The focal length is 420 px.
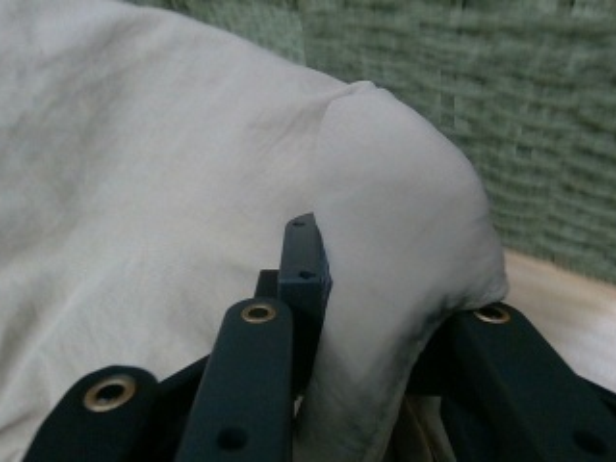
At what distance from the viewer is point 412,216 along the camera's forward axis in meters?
0.077

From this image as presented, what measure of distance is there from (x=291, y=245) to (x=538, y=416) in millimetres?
54

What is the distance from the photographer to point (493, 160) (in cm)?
15.9

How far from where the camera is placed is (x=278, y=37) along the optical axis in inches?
6.61

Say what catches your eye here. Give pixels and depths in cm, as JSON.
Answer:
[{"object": "cloth", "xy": [141, 193], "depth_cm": 15.9}]

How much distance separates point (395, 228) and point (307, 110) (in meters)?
0.077

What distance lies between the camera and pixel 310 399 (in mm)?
77

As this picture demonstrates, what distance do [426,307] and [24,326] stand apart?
0.144 metres

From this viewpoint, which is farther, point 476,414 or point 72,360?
point 72,360

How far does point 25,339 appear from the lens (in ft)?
0.477

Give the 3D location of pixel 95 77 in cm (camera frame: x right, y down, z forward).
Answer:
(-8.3, -6.0, 16.2)

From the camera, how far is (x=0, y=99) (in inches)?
6.22

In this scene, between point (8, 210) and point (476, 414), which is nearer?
point (476, 414)

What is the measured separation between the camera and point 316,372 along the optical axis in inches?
3.04

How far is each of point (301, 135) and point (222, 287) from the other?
5.7cm

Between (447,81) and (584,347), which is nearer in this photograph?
(447,81)

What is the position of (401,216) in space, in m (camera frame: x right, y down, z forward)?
(0.017, -0.003, 0.078)

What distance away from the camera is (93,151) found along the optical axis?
0.532ft
